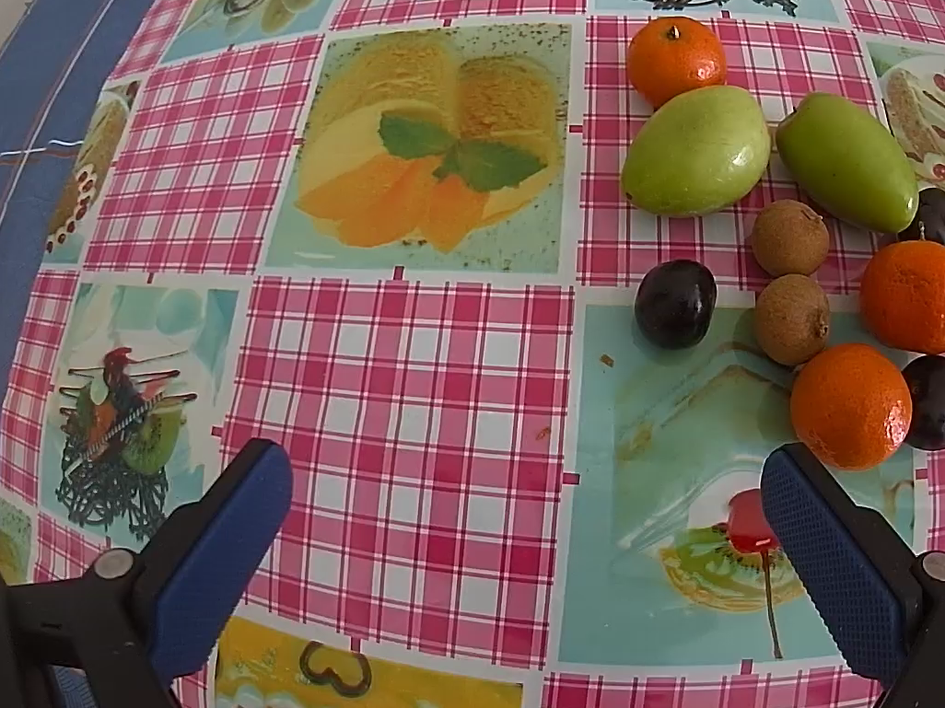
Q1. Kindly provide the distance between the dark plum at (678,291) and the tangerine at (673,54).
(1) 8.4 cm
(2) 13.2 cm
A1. 1

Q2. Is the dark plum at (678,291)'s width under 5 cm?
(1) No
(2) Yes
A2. 2

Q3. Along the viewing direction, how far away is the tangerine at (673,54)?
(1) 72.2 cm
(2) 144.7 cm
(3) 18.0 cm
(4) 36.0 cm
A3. 3

